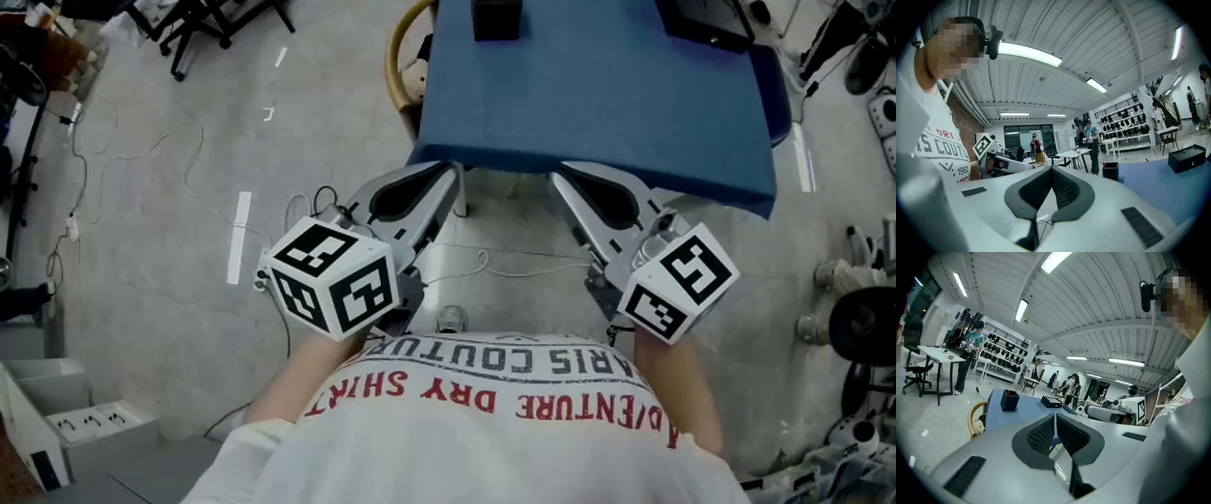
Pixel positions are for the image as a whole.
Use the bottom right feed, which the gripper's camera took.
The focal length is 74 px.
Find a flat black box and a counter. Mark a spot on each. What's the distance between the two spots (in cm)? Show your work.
Flat black box: pixel (1051, 402), depth: about 76.1 cm
Counter: pixel (1024, 412), depth: about 50.0 cm
Gap across the image: about 18.9 cm
Depth gap = 76.1 - 50.0 = 26.1 cm
Distance = sqrt(gap across the image^2 + depth gap^2) = sqrt(18.9^2 + 26.1^2) = 32.2 cm
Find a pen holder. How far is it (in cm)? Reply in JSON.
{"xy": [1009, 400], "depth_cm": 40.3}
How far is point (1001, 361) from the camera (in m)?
2.845
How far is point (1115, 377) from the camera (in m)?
3.990
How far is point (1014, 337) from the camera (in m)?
6.876
